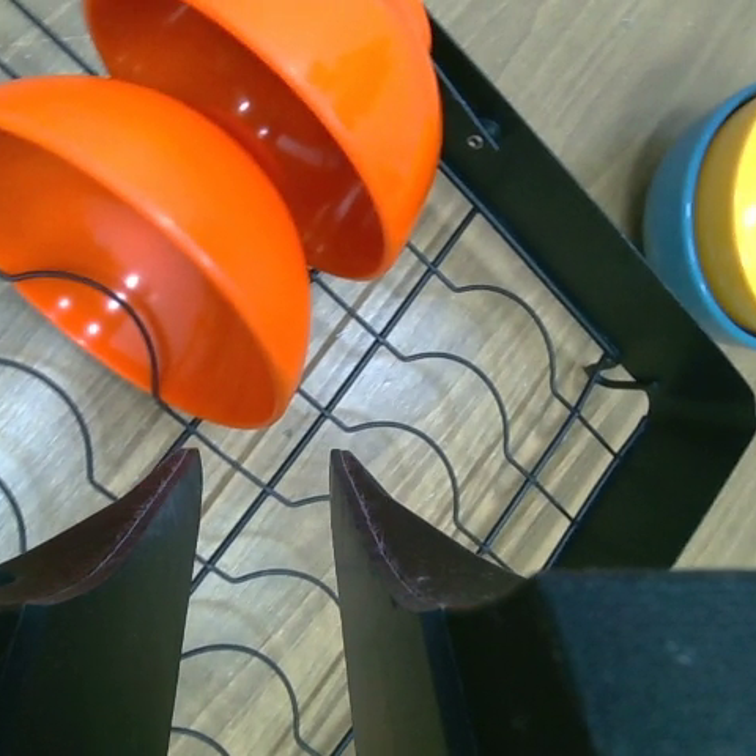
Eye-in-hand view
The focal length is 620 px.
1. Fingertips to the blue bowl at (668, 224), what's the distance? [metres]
About 0.219 m.
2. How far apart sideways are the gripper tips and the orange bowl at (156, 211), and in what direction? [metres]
It's 0.020 m to the left.
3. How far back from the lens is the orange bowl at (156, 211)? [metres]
The camera is 0.122 m from the orange bowl at (156, 211).
